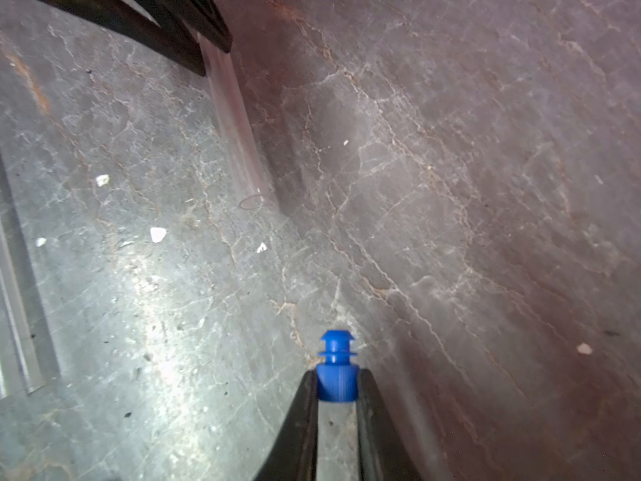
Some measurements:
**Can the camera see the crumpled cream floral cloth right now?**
No

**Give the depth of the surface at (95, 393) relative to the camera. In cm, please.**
14.1

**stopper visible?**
Yes

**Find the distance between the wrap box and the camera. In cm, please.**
Not in frame

